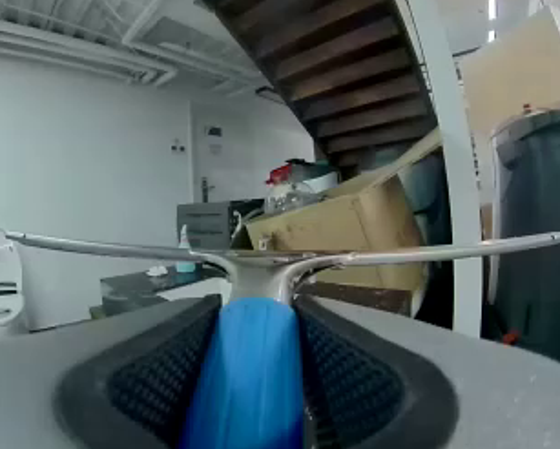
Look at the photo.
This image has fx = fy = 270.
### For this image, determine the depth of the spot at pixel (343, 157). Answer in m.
3.020 metres

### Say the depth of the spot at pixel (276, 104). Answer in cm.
397.7 centimetres

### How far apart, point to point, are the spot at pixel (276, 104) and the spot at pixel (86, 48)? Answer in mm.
2838 millimetres

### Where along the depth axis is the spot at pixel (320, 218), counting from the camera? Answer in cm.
86.2 centimetres

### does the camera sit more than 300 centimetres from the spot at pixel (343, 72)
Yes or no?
no

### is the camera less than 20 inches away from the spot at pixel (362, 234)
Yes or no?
no

